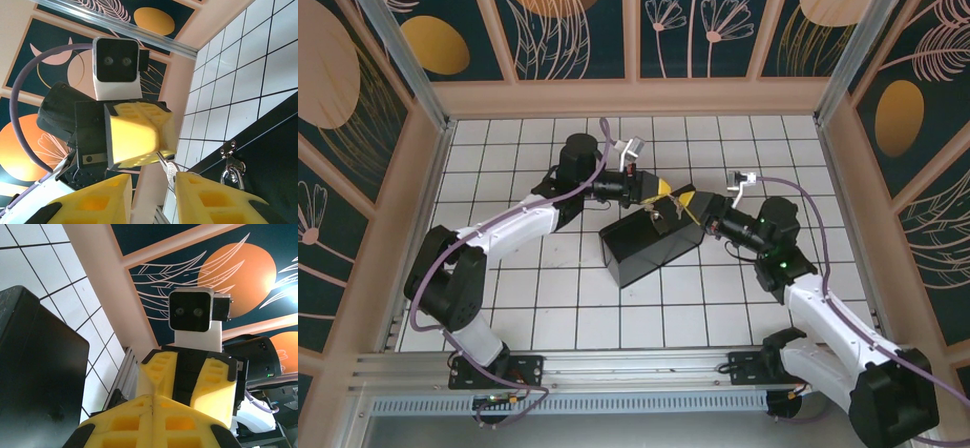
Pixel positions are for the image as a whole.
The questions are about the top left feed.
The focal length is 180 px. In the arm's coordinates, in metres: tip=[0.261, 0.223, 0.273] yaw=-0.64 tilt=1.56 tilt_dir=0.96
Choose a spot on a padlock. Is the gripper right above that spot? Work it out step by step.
Padlock: pixel (231, 176)
Going straight down, the gripper lands at: (292, 218)
Offset right in the picture ~ -0.019 m
Offset up in the picture ~ 0.046 m
Picture right, in the arm's axes = (cos(yaw), sin(yaw)) = (cos(-0.64), sin(-0.64)) = (0.802, -0.597)
Picture up, in the arm's axes = (-sin(yaw), cos(yaw)) = (0.597, 0.802)
Move = offset right * picture right + offset up * picture up = -0.019 * (0.802, -0.597) + 0.046 * (0.597, 0.802) = (0.012, 0.048) m
New position = tip + move = (0.261, 0.223) + (0.012, 0.048) = (0.273, 0.271) m
Distance to move = sqrt(0.012**2 + 0.048**2) = 0.049 m
Lined up (within 0.02 m)? 0.049 >= 0.02, so no
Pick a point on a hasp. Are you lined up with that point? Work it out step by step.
Hasp: pixel (228, 148)
Going straight down, the gripper lands at: (292, 218)
Offset right in the picture ~ -0.006 m
Offset up in the picture ~ 0.069 m
Picture right, in the arm's axes = (cos(yaw), sin(yaw)) = (cos(-0.64), sin(-0.64)) = (0.802, -0.597)
Picture up, in the arm's axes = (-sin(yaw), cos(yaw)) = (0.597, 0.802)
Move = offset right * picture right + offset up * picture up = -0.006 * (0.802, -0.597) + 0.069 * (0.597, 0.802) = (0.036, 0.059) m
New position = tip + move = (0.261, 0.223) + (0.036, 0.059) = (0.297, 0.282) m
Distance to move = sqrt(0.036**2 + 0.059**2) = 0.069 m
Lined up (within 0.02 m)? 0.069 >= 0.02, so no
